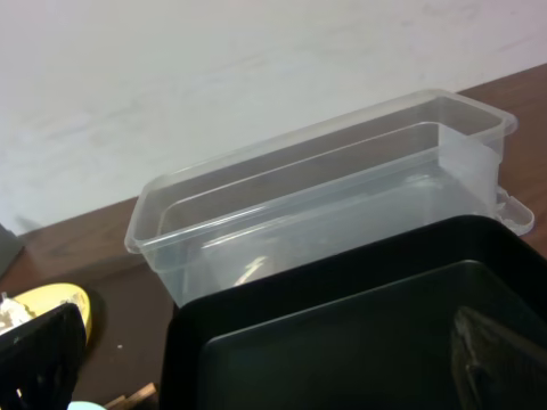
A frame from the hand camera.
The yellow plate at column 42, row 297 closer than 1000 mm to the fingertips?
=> yes
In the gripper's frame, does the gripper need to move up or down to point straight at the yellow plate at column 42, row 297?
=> down
